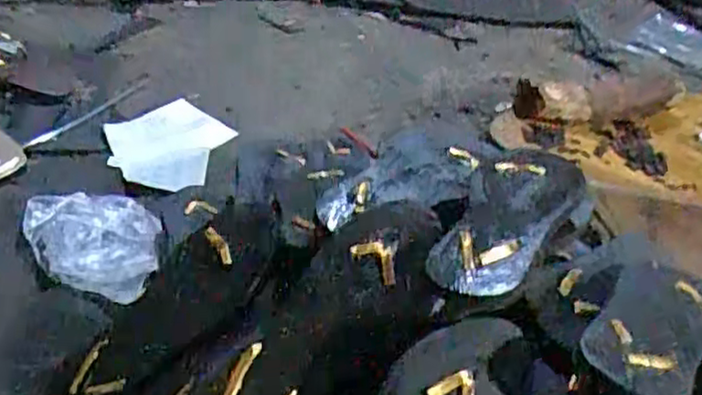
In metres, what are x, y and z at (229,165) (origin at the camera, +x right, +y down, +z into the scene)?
(-0.154, -0.040, 0.891)

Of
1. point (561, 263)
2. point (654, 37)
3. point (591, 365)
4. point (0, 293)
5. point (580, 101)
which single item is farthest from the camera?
point (654, 37)

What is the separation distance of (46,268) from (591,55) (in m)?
1.08

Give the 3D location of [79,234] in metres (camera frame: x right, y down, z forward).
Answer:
(-0.291, 0.040, 0.750)

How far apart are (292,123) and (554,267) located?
23.08 inches

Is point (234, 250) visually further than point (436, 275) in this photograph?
Yes

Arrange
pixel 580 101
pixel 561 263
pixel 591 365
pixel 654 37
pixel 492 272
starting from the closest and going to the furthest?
1. pixel 591 365
2. pixel 492 272
3. pixel 561 263
4. pixel 580 101
5. pixel 654 37

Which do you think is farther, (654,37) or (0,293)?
(654,37)

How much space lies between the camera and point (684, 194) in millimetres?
842

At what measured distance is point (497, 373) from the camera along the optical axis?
46.3cm

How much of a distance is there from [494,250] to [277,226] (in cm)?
19.0

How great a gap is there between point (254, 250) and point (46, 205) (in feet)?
1.00

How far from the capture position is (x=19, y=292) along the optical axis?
680 mm

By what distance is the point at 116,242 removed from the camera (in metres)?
0.75

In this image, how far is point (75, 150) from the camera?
889mm

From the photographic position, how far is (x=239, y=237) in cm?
59.9

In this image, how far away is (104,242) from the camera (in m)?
0.75

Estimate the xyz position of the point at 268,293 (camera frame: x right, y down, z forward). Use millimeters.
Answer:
(-67, 77, 563)

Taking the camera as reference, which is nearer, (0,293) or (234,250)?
(234,250)

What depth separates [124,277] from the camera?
70.8 centimetres

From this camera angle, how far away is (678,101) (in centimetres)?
105.5

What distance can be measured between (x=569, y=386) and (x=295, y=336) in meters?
0.21

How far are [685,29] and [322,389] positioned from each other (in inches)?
49.59
